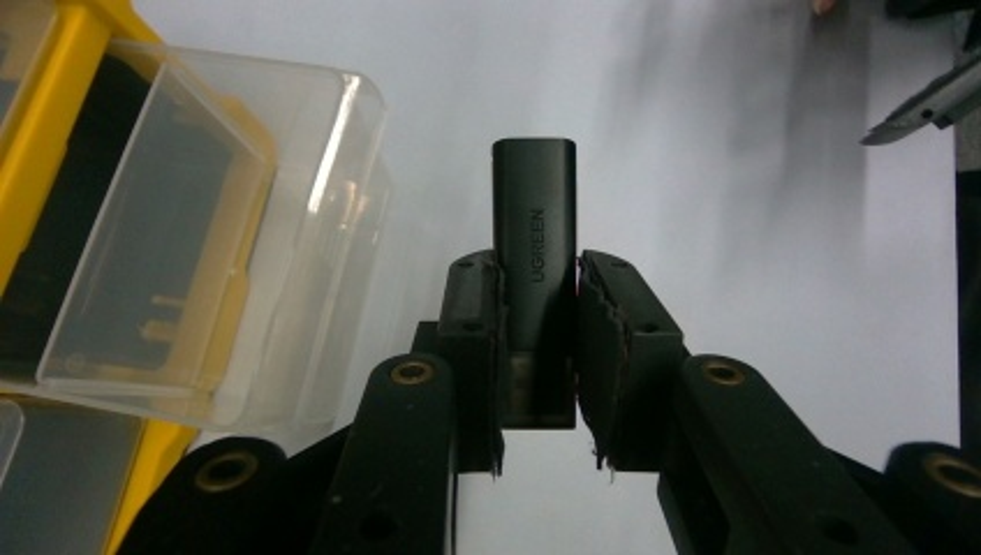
Please estimate the real-world length of the dark USB stick @ (533,160), taking its longest visible dimension. I need it in inches. Round it.
2 in
